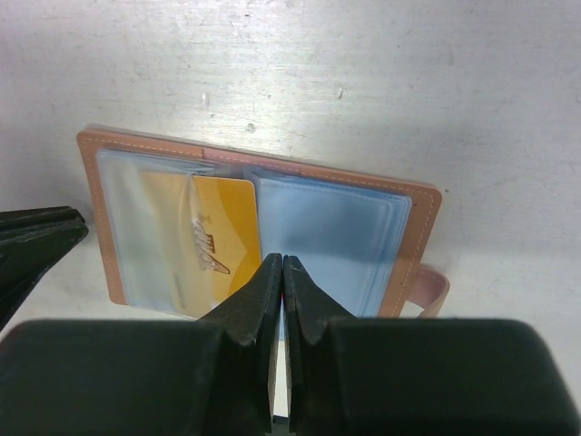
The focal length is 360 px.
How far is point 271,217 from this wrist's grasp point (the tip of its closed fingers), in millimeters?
21

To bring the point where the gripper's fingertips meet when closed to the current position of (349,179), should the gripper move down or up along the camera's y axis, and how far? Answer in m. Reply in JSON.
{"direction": "up", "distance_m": 0.034}

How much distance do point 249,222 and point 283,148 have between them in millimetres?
36

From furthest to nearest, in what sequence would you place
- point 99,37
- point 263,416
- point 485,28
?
point 99,37 > point 485,28 > point 263,416

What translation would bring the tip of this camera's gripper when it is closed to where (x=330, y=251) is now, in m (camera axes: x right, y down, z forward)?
(0.022, -0.003, 0.013)

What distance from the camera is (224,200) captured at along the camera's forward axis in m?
0.154

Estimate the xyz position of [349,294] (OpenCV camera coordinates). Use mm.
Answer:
(29, 38, 174)

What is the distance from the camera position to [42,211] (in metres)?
0.165

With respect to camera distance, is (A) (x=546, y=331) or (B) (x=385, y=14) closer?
(B) (x=385, y=14)

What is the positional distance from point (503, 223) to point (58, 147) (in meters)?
0.202

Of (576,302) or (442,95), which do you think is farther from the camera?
(576,302)

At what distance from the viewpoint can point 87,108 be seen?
15.4cm

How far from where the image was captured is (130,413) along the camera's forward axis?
28 mm

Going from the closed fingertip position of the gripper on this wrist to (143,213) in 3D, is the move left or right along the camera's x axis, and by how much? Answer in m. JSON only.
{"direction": "left", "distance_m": 0.066}

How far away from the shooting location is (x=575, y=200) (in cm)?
13.7

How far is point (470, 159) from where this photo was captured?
0.448 ft

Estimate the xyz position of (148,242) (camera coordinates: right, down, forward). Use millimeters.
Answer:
(-70, 13, 178)

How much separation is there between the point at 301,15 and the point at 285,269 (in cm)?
8.9

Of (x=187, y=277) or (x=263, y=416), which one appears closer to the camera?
(x=263, y=416)

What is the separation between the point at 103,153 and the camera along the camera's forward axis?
161 millimetres

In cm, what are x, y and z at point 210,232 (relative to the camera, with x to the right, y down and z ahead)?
(-3.6, 0.7, 16.4)

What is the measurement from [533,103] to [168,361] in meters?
0.143

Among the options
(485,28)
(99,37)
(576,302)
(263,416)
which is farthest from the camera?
(576,302)

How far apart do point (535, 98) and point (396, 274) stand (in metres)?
0.088

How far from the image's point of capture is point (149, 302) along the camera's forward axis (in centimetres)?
20.0

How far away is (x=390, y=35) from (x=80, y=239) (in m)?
0.169

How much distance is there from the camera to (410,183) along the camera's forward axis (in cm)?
14.4
